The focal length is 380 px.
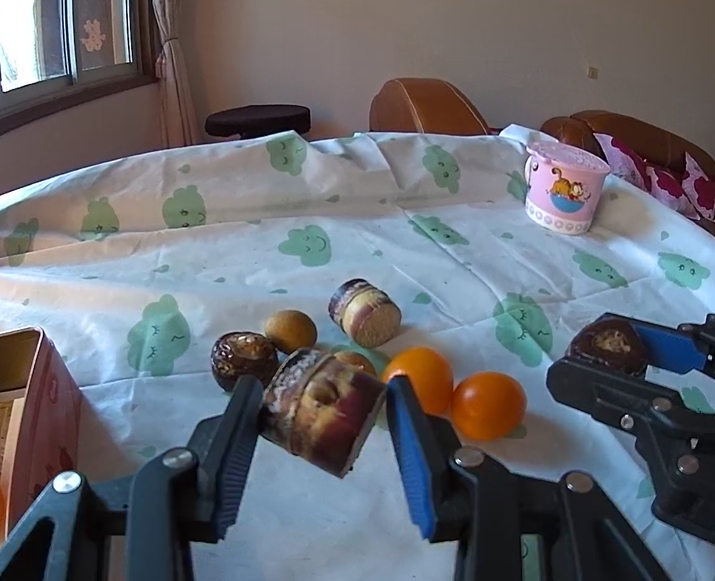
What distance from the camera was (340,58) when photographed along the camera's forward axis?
2.063 m

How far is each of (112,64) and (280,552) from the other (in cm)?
229.6

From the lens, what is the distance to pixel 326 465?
99 millimetres

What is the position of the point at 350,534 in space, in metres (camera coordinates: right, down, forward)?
(-0.001, 0.097, 0.129)

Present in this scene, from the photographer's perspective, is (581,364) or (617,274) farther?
(617,274)

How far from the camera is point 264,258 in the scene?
11.74 inches

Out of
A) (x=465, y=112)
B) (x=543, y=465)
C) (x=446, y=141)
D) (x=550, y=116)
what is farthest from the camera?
(x=550, y=116)

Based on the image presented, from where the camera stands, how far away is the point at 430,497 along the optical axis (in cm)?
7.0

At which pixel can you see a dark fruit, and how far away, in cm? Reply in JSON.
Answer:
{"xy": [243, 360], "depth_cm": 18.2}

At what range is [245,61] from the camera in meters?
2.024

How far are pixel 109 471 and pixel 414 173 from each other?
1.264ft

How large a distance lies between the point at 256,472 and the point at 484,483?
114 mm

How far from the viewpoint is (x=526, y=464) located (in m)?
0.157

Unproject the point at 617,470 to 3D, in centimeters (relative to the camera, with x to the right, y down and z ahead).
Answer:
(13.8, 9.2, 14.7)

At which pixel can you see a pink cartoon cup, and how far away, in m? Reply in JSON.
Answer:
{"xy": [564, 193], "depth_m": 0.354}

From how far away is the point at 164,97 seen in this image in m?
1.819

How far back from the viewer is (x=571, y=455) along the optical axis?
0.159m

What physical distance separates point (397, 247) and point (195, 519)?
0.272 metres

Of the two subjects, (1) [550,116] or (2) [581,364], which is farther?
(1) [550,116]
